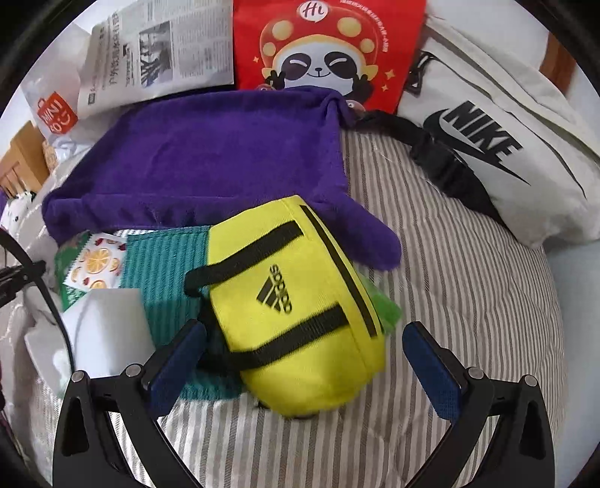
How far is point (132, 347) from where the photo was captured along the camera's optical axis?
83 mm

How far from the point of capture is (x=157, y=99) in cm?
23.8

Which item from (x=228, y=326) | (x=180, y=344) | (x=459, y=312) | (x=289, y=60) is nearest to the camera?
(x=180, y=344)

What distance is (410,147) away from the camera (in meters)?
0.260

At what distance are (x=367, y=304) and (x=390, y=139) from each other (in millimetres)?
256

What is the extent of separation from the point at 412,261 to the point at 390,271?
0.079 feet

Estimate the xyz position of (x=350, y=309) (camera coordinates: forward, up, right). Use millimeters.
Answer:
(95, -23, 19)

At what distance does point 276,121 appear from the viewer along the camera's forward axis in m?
0.248

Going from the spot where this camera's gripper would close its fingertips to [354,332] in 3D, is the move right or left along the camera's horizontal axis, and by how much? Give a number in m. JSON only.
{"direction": "right", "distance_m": 0.019}

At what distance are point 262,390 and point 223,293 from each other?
2.09 inches

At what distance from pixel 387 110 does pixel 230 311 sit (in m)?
0.307

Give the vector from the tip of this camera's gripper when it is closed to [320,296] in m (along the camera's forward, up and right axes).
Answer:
(-0.030, 0.019, 0.006)

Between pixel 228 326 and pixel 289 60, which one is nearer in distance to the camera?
pixel 228 326

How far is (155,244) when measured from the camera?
144 mm

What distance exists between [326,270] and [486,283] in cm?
17.3

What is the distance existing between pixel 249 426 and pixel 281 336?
70 millimetres

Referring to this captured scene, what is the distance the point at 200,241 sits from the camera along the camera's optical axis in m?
0.149

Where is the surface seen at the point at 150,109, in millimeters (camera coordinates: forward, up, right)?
(240, 222, -235)

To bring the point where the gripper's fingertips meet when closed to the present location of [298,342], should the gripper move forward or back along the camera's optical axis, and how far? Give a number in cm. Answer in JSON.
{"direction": "back", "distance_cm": 3.5}

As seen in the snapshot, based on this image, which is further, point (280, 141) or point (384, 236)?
point (280, 141)

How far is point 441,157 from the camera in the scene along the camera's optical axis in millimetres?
204

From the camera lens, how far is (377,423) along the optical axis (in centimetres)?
11.1

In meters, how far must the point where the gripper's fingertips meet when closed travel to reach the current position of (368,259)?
0.064

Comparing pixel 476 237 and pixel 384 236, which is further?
pixel 476 237

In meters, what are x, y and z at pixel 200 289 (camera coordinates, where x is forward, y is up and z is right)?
(0.119, -0.019, -0.059)

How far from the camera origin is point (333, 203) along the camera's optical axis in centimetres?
14.3

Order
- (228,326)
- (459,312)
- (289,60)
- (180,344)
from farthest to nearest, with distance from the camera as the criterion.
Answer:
(289,60), (459,312), (228,326), (180,344)
